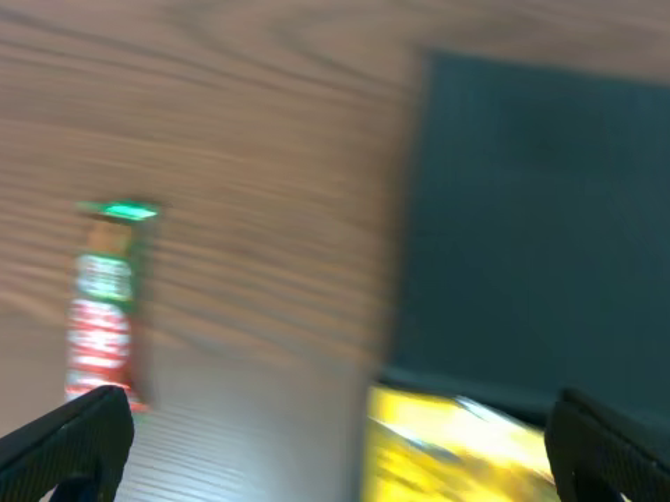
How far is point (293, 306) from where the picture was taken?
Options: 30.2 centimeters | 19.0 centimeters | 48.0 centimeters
30.2 centimeters
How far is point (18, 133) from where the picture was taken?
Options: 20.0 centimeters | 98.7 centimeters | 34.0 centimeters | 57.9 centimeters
34.0 centimeters
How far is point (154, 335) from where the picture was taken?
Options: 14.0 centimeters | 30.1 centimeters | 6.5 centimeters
30.1 centimeters
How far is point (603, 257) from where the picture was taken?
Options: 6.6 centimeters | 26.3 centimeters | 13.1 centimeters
26.3 centimeters
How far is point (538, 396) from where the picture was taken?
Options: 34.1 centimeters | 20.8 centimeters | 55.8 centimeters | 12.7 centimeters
20.8 centimeters
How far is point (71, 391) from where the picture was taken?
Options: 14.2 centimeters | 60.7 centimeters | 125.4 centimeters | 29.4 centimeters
29.4 centimeters
